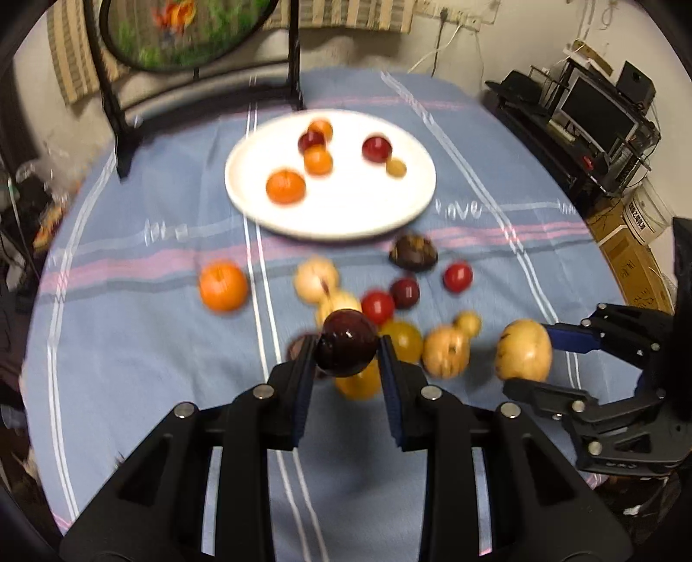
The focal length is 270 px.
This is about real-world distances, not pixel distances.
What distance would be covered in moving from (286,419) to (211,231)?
255mm

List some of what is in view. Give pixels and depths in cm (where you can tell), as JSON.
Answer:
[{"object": "white plate", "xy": [346, 215], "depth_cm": 28.4}, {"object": "dark red plum", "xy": [346, 343], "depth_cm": 10.8}, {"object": "monitor", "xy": [596, 113]}, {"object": "round picture panel", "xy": [190, 34]}, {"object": "blue striped tablecloth", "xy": [129, 368], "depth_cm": 18.1}]

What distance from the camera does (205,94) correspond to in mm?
345

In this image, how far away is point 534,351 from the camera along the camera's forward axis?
115 millimetres

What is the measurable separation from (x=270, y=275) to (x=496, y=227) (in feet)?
0.907

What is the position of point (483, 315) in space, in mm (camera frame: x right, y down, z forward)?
(139, 42, 240)

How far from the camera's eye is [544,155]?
763 mm

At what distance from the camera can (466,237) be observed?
288 millimetres

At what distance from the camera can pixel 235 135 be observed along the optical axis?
0.366 meters

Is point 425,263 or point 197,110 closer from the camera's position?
point 425,263

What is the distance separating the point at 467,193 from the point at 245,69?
407 mm

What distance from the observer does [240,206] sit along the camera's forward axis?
9.65 inches

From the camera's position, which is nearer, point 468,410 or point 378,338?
point 468,410

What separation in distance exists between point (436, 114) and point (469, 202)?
0.236 m

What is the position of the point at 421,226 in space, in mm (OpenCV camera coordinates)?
(87, -54, 291)

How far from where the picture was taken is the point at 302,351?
0.105 meters

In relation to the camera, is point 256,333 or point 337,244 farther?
point 337,244

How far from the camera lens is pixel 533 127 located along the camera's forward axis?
31.15 inches
